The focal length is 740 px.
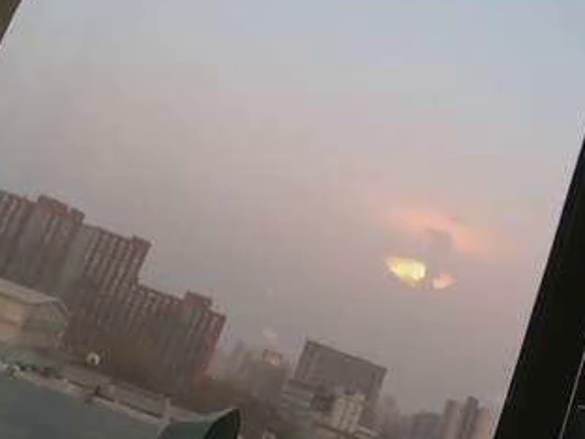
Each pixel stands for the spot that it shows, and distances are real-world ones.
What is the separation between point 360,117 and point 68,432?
2.099 ft

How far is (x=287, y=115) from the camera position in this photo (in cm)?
117.7

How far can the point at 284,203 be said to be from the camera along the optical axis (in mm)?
1161

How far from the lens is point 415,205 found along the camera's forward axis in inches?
47.20

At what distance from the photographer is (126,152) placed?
1127 mm

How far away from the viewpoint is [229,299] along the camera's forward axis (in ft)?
3.710

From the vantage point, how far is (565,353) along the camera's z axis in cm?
121.6

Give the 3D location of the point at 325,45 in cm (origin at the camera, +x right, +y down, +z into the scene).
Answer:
(5.4, -27.4, 119.9)

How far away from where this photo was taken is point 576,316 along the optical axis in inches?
48.27

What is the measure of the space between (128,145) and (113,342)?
0.287 m

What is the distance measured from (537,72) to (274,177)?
495mm

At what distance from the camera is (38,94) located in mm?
1115

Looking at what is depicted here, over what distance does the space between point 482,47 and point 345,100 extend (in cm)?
26.1

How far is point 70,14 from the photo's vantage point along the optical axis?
113.5 centimetres

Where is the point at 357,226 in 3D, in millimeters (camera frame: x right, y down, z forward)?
(104, 11, 1178)

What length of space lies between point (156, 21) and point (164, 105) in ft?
0.419

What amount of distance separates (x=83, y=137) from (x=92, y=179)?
0.061 metres

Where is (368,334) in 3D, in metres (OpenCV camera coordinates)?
(0.120, 0.182, 1.162)
